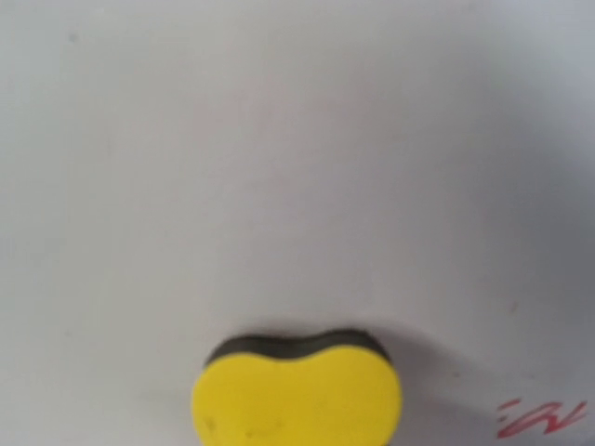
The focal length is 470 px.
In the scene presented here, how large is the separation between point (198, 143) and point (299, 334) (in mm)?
46

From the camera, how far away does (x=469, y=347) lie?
104 millimetres

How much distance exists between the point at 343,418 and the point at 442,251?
4.2 cm

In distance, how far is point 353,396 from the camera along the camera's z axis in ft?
0.272

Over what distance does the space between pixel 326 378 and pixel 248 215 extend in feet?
0.120

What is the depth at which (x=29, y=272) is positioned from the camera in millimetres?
101

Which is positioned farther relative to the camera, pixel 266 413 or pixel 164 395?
pixel 164 395

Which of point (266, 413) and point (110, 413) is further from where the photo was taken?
point (110, 413)

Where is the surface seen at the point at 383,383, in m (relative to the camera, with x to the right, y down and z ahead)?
(0.016, 0.029, 0.083)

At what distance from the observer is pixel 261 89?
93 mm

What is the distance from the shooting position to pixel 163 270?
100 millimetres

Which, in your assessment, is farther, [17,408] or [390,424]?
[17,408]

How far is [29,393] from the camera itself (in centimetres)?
10.7

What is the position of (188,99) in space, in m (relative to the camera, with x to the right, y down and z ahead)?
(-0.021, -0.025, 0.093)

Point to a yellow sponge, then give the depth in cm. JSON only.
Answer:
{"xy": [297, 395], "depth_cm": 8.3}

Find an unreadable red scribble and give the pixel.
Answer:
(542, 418)

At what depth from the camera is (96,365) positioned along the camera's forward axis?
10.5 cm

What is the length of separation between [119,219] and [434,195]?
0.222ft

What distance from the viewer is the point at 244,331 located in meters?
0.103
